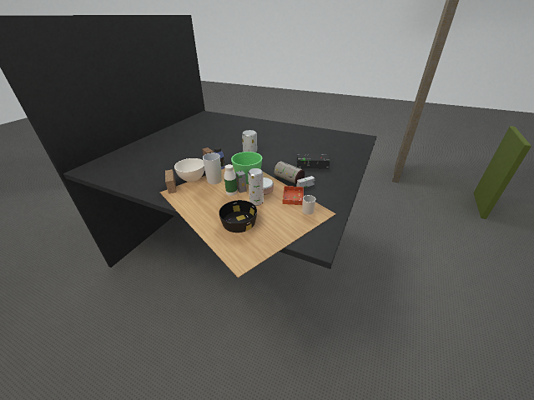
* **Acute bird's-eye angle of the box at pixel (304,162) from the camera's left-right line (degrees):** 4 deg
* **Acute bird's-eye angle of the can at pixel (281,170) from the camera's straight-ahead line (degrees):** 48 deg
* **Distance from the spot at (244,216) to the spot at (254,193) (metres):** 0.090 m
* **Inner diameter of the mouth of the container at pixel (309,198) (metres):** 0.041 m
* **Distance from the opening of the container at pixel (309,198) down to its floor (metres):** 0.053 m
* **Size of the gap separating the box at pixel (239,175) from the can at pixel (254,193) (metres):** 0.060 m
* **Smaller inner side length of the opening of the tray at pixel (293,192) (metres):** 0.073 m
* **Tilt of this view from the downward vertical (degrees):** 55 deg
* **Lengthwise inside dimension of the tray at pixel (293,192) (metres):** 0.092 m
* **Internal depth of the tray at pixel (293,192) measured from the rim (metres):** 0.018 m
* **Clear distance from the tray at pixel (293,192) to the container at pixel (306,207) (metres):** 0.017 m
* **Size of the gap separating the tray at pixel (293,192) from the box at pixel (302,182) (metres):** 0.017 m
